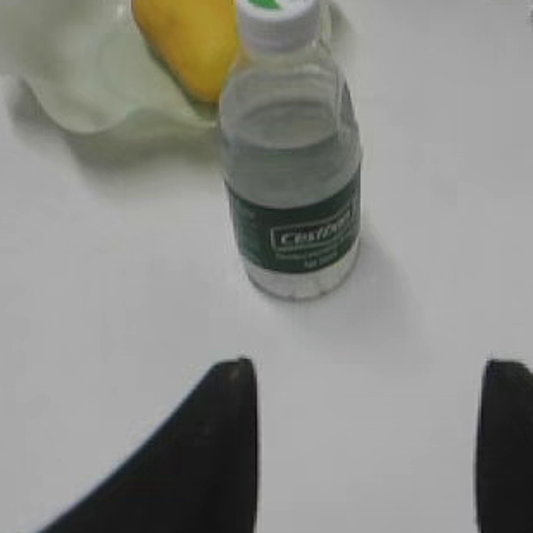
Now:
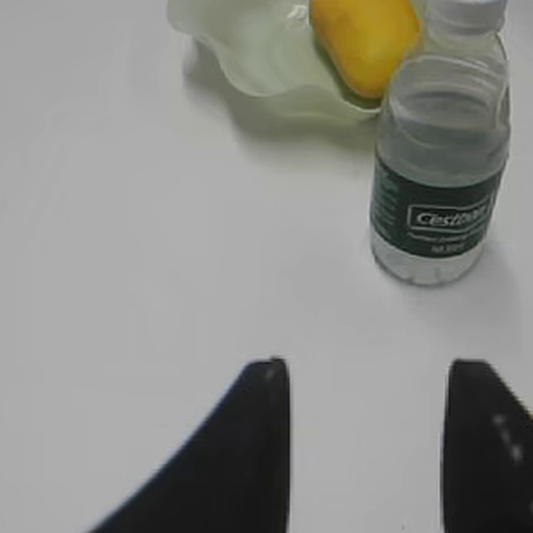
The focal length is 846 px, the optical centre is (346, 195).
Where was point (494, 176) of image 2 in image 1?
[351, 181]
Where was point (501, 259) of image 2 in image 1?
[380, 252]
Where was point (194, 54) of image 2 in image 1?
[16, 85]
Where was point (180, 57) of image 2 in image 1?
[1, 88]
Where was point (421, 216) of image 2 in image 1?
[285, 237]
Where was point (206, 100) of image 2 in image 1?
[39, 136]
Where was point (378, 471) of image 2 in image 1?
[290, 513]
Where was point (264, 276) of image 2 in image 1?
[136, 325]
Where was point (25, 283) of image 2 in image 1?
out of view
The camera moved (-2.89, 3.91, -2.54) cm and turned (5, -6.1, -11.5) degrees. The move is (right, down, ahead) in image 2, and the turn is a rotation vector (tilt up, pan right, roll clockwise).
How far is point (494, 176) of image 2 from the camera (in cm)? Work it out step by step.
Match in image 1: (351, 181)
Lens distortion: small
Corrected for the turn = (351, 181) rotated by (-5, 6.1, 11.5) degrees = (436, 265)
Parallax in y = 265 - 176 = 89 px
Pixels from centre = 265 - 195 = 70 px
Depth = (focal length * move down - pixels from centre * move ahead) / parallax = (846 * 3.91 - 70 * (-2.54)) / 89 = (3307.86 - (-177.8)) / 89 = 3485.66 / 89 = 39.2 cm
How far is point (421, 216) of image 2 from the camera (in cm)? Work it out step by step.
Match in image 1: (285, 237)
Lens distortion: small
Corrected for the turn = (285, 237) rotated by (-5, 6.1, 11.5) degrees = (360, 307)
Parallax in y = 307 - 216 = 91 px
Pixels from centre = 307 - 195 = 112 px
Depth = (focal length * move down - pixels from centre * move ahead) / parallax = (846 * 3.91 - 112 * (-2.54)) / 91 = (3307.86 - (-284.48)) / 91 = 3592.34 / 91 = 39.5 cm
